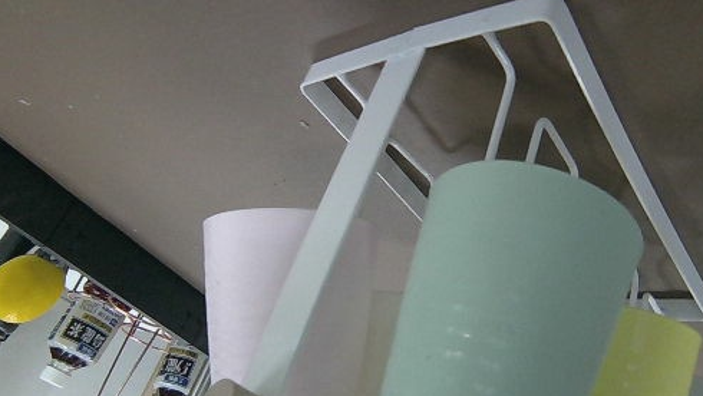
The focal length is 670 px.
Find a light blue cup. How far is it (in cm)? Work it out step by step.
Pixel: (525, 258)
Edges: (408, 285), (603, 356)
Apparent size = sqrt((603 - 408)**2 + (356 - 285)**2) = 208 px
Actual size ~ 6.2 cm
Depth = focal length * actual size / apparent size = 670 * 6.2 / 208 = 20.0 cm
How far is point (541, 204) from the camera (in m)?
0.19
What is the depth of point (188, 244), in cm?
57.2
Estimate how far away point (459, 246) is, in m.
0.20
